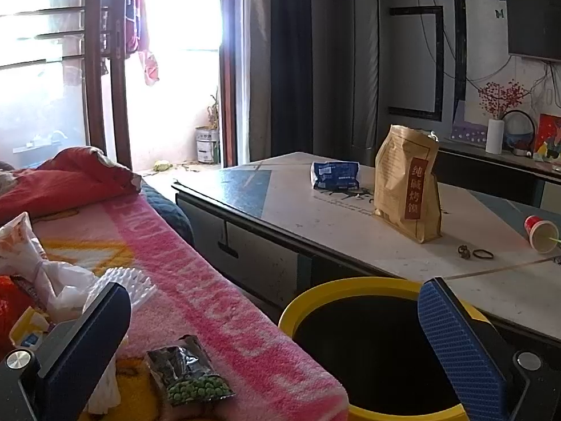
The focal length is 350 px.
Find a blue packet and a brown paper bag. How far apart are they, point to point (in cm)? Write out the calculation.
Blue packet: at (340, 174), depth ≈ 114.5 cm
Brown paper bag: at (407, 200), depth ≈ 76.7 cm
Offset across the image ≈ 11.0 cm
Depth offset = 114.5 - 76.7 = 37.8 cm
Distance = sqrt(offset across the image^2 + depth offset^2) = sqrt(11.0^2 + 37.8^2) = 39.4 cm
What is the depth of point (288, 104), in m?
2.108
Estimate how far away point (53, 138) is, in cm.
157.1
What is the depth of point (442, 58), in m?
2.050
